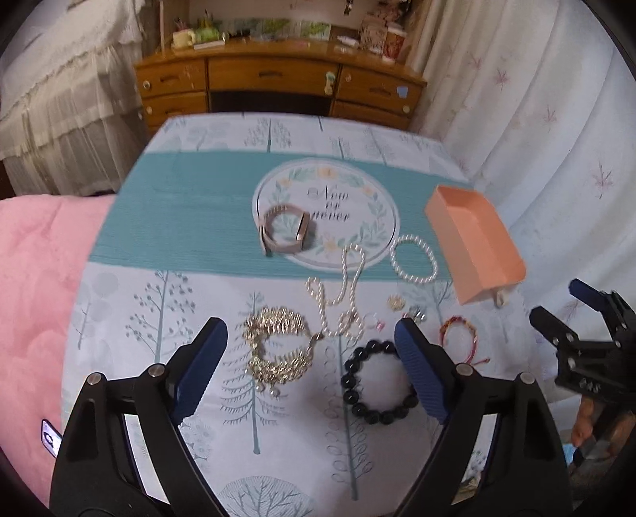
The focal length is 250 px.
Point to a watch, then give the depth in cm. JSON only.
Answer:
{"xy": [284, 233], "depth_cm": 30.6}

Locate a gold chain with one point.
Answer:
(274, 350)

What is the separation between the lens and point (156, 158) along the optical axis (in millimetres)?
353

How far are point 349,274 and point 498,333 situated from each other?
25.2cm

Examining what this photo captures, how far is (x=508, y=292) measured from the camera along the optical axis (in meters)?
0.310

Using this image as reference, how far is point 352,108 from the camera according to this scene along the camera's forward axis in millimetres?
861

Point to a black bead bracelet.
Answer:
(378,383)

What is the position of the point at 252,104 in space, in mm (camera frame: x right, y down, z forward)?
(-239, -586, 840)

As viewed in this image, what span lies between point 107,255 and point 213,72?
82.7 centimetres

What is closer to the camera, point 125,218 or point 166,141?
point 125,218

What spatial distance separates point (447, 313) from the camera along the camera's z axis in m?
0.276

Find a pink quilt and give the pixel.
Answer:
(35, 278)

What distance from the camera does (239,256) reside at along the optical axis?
0.910 ft

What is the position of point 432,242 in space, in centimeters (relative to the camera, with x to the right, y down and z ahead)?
(18.4, -1.2, 33.8)

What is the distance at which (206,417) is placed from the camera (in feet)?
0.578

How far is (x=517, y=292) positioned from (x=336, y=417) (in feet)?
1.223

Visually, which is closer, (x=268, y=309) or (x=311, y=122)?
(x=268, y=309)

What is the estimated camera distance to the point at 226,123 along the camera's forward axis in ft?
1.423

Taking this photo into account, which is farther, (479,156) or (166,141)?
(479,156)

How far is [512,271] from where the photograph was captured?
304mm

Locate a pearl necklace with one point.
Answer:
(341,294)

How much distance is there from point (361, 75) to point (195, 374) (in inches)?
39.14

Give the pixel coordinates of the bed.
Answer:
(49,292)
